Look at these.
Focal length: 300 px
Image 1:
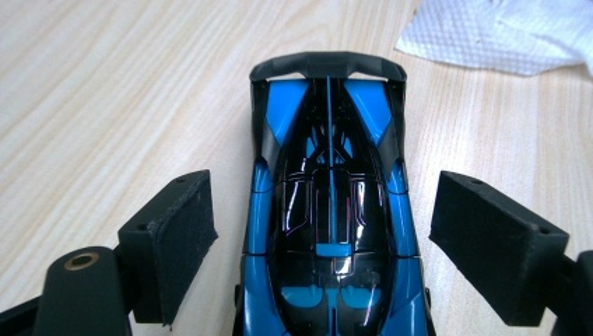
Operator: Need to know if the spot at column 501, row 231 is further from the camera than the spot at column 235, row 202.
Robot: nope
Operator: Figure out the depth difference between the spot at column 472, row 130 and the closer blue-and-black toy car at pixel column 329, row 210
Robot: 2.4 inches behind.
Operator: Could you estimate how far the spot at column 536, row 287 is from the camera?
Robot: Looks like 2.4 inches.
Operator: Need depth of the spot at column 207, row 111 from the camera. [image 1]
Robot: Somewhere near 6.5 inches.
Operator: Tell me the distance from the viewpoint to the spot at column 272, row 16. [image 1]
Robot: Estimated at 7.7 inches.
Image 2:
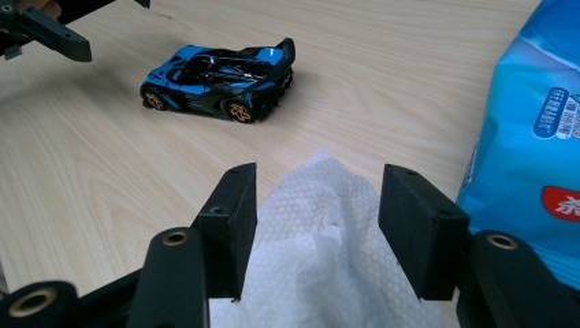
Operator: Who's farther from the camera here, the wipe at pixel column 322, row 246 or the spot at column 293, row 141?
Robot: The farther one is the spot at column 293, row 141.
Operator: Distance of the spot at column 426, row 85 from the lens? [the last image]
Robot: It's roughly 8.4 inches from the lens.
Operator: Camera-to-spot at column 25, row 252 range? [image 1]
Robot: Estimated at 5.3 inches.
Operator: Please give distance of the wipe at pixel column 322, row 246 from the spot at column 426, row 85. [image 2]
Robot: Roughly 5.7 inches.
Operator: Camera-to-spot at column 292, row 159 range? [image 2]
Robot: 7.7 inches or so.
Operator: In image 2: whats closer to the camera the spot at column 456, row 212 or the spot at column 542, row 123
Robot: The spot at column 456, row 212 is nearer.
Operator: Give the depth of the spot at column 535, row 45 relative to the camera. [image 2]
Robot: 5.3 inches from the camera.
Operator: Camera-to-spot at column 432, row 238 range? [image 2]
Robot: About 2.7 inches from the camera.
